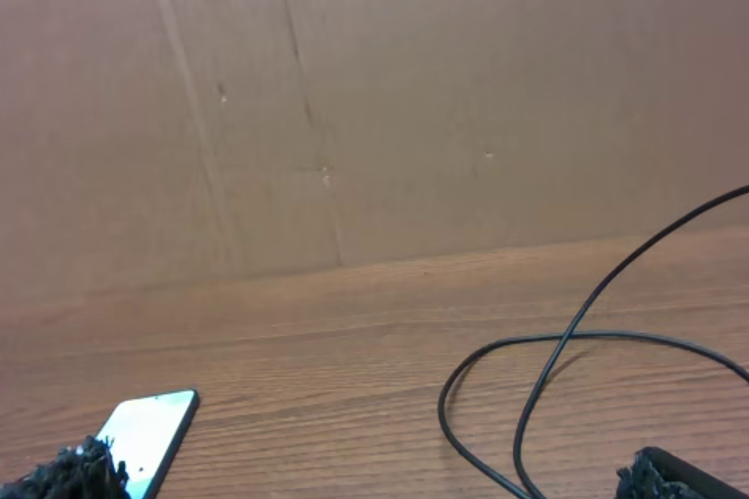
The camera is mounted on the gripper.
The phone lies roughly 0.377 m from the fingertips.
